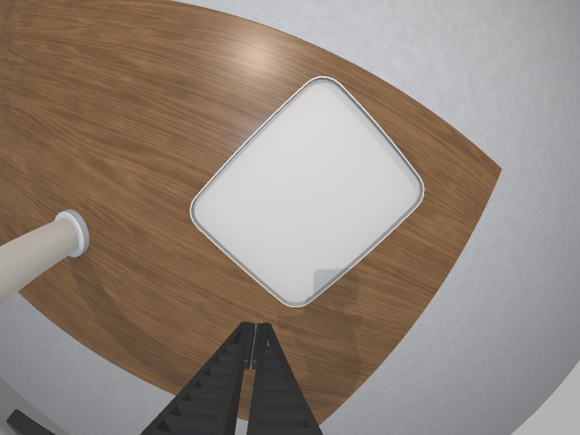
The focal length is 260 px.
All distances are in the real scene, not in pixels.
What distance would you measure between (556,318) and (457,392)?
1.099 meters

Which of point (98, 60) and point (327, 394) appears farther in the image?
point (327, 394)

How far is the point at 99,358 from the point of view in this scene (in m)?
1.298

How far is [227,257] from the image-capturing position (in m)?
0.393

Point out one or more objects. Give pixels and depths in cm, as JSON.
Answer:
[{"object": "tray", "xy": [308, 194], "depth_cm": 36.5}]

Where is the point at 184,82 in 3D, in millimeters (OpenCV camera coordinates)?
(-152, -195, 323)

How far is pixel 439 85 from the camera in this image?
884 millimetres

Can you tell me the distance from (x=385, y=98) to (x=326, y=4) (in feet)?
2.720

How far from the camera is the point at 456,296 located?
115.0cm

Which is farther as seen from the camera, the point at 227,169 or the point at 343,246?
the point at 343,246

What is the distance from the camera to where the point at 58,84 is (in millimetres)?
308

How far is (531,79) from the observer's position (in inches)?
32.87

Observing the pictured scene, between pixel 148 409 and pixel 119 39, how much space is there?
2251mm

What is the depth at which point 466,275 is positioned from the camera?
3.663 feet

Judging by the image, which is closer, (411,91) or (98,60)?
(98,60)

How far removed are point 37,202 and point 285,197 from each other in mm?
518

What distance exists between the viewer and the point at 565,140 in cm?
91.0

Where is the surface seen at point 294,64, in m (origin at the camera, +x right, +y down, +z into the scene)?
(0.006, -0.209, 0.319)
